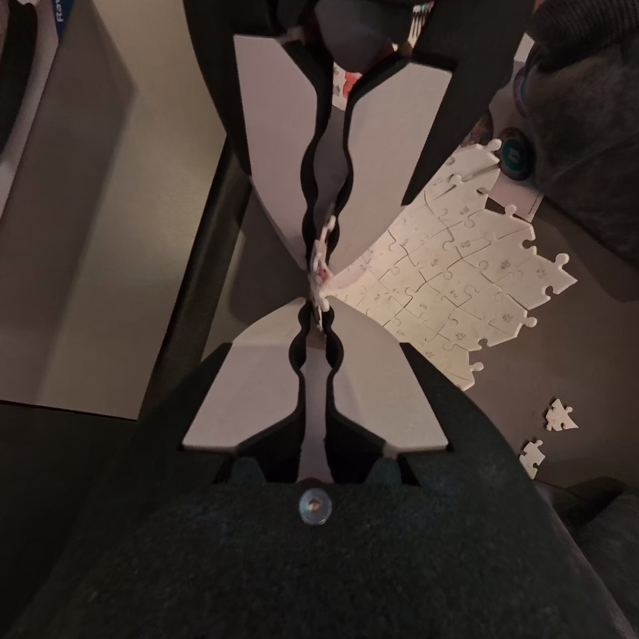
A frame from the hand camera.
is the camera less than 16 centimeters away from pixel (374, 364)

yes

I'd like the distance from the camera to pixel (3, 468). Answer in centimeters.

14.2 centimeters

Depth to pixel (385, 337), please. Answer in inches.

3.9 inches

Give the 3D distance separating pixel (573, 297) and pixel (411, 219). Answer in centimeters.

22.0 centimeters

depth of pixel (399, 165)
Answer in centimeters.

9.4 centimeters

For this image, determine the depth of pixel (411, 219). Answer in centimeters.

17.1 centimeters

